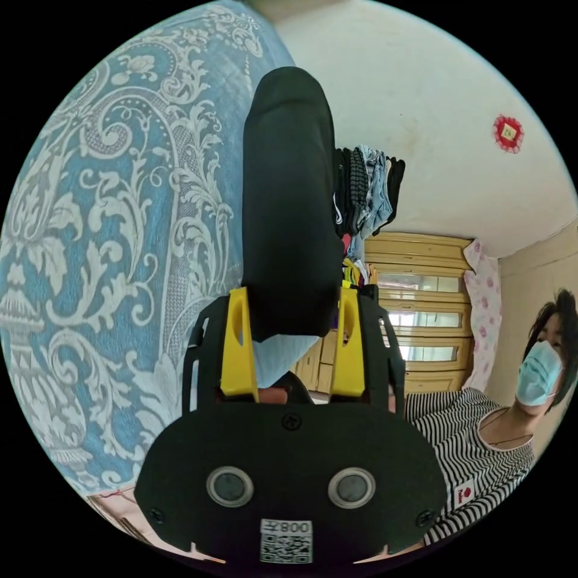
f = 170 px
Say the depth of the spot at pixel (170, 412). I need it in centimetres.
The range from the camera to the spot at pixel (170, 412) is 11.6 centimetres.
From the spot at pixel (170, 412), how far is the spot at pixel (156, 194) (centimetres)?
The distance separating the spot at pixel (170, 412) and the spot at pixel (156, 194) is roughly 21.6 centimetres.
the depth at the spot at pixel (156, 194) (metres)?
The distance from the camera to the spot at pixel (156, 194) is 0.117 metres.
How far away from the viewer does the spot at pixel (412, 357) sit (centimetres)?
Along the camera's viewing axis, the spot at pixel (412, 357) is 184.0 centimetres out.
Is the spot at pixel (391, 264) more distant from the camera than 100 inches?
No.
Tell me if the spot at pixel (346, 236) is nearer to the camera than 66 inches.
Yes.
